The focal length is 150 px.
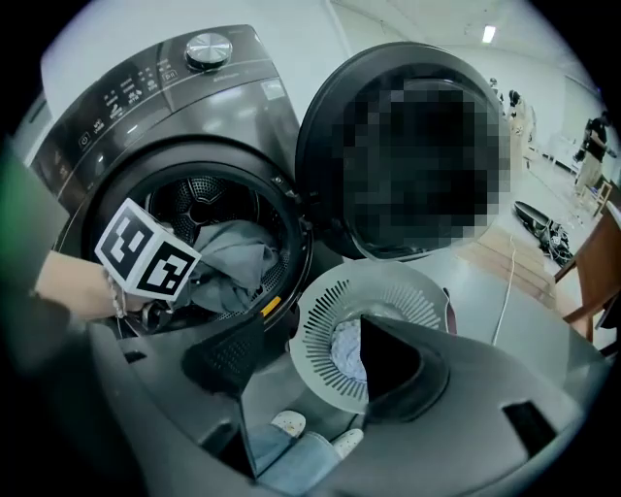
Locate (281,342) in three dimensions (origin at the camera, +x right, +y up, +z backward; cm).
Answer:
(-11.2, -37.4, -50.2)

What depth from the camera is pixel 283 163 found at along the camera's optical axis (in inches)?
9.47

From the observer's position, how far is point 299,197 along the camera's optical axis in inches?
10.30

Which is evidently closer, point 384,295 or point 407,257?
point 407,257

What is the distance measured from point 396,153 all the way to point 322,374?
46.6cm

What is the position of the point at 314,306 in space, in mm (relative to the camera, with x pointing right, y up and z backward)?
(12, -172, -398)

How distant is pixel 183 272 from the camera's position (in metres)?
0.13

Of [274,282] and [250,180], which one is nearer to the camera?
[250,180]

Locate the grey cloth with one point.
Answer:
(233, 257)

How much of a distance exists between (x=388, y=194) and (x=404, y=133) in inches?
3.63

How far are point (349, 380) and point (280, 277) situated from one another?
381 millimetres

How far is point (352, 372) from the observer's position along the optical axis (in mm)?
355

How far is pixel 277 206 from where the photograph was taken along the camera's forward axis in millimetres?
281

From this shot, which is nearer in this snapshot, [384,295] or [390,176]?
[390,176]

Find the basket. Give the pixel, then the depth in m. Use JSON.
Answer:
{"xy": [325, 334], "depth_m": 0.463}

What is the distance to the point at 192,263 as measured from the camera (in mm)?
134

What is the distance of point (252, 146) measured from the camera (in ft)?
0.63

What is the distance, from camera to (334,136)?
0.16 metres

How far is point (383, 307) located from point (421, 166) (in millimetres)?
488
